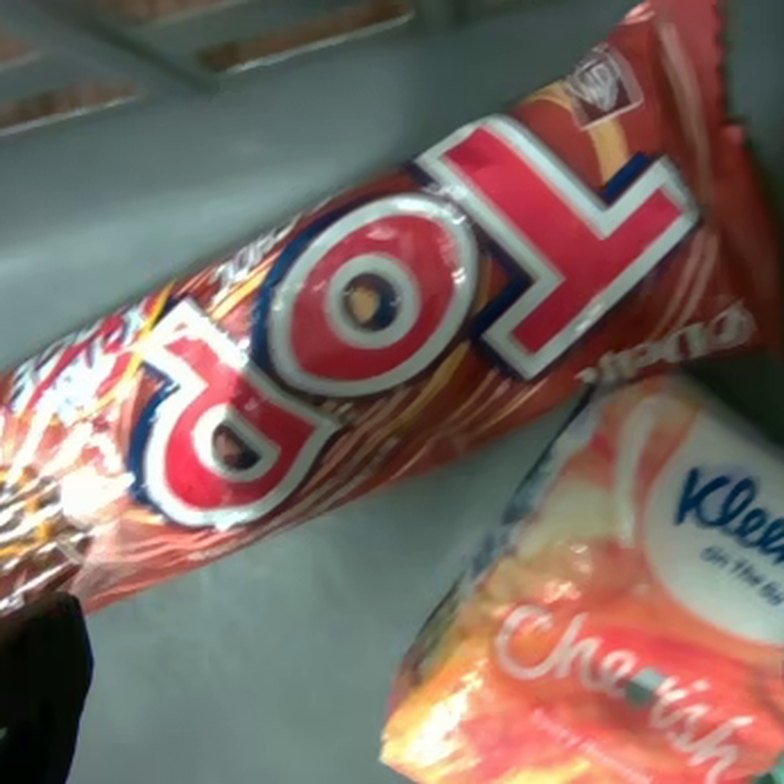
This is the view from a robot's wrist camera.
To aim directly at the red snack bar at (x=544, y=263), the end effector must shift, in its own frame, up.
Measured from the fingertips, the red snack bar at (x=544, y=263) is 0.05 m away.
